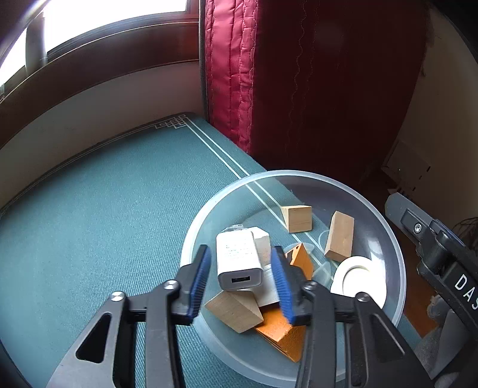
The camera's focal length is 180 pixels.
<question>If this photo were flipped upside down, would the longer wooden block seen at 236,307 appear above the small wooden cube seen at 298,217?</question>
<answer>yes</answer>
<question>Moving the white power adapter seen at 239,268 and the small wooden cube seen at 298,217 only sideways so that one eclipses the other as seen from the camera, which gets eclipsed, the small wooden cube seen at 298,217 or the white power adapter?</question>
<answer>the small wooden cube</answer>
